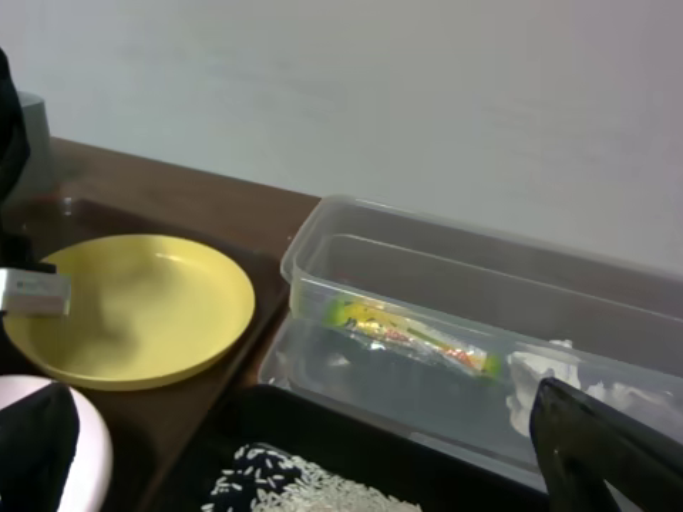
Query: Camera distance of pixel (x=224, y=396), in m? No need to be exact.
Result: 0.30 metres or so.
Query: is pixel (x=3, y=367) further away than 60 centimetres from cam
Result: No.
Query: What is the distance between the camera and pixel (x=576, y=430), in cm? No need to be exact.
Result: Pixel (x=576, y=430) sits about 8 centimetres away.
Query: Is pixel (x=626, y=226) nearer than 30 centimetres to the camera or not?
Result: No.
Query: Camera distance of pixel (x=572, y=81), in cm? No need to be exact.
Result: Around 52 centimetres.
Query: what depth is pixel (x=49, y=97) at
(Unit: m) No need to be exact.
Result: It's 0.64 metres away.
